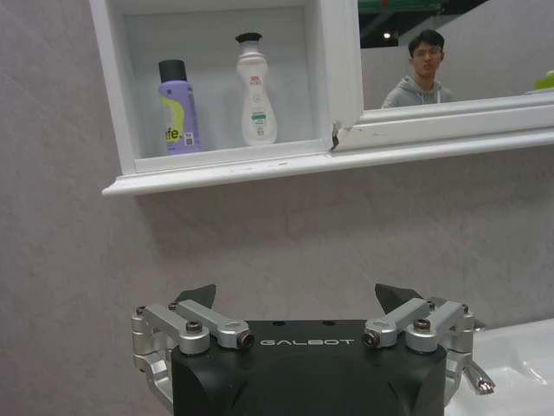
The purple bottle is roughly 4 centimeters across.
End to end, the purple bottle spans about 12 centimeters.
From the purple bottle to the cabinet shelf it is 10 centimeters.
